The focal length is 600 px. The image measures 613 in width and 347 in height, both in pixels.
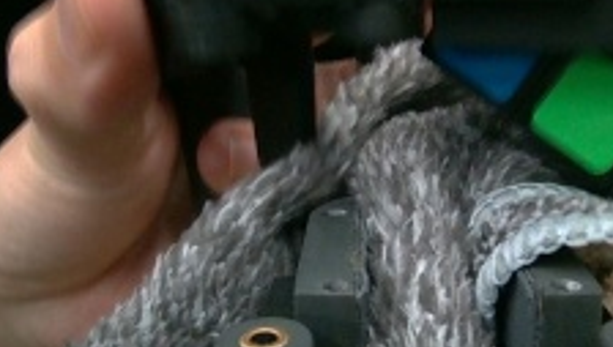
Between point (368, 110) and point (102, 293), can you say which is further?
point (102, 293)

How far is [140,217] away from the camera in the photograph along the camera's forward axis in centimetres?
14.4

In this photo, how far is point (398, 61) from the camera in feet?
0.420

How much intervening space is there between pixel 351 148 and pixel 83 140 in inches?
1.87

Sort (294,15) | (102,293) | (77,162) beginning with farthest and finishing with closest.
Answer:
1. (102,293)
2. (77,162)
3. (294,15)

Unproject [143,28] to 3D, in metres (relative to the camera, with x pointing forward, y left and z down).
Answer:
(0.091, 0.023, -0.021)

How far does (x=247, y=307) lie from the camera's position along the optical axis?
0.091 m

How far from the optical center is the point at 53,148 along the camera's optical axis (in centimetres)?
11.8

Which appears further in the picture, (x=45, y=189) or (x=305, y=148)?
(x=45, y=189)

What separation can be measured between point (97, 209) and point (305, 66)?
6.1 cm

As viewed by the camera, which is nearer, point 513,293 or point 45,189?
point 513,293

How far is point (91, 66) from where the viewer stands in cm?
9.2

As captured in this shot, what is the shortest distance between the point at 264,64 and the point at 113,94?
25 mm

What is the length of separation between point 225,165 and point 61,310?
0.070 m

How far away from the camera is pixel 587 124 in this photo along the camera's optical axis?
81 mm

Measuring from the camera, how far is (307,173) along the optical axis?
0.094 metres

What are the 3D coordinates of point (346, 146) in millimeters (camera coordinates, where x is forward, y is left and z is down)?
(100, -7, -4)

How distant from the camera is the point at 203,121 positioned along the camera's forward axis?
136 millimetres

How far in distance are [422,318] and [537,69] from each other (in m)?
0.038

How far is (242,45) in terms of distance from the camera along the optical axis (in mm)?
84

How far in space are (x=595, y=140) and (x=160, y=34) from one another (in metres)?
0.065

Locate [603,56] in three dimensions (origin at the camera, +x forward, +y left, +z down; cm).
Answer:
(7.6, -4.0, -1.6)

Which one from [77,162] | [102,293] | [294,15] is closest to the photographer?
[294,15]
